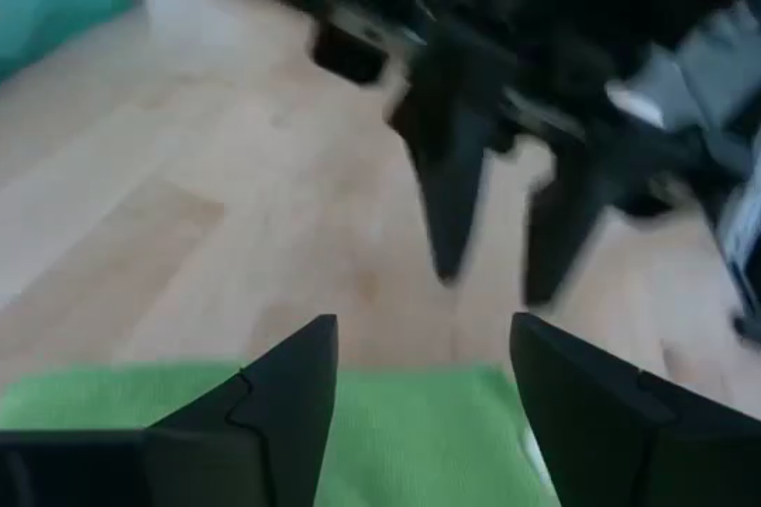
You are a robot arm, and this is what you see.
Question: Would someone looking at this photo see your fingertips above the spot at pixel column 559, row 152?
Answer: no

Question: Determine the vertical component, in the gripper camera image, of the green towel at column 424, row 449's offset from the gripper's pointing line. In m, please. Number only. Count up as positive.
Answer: -0.093

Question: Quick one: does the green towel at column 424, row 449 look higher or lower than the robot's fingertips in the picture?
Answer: lower

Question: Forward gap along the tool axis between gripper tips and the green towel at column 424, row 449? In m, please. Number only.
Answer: 0.063

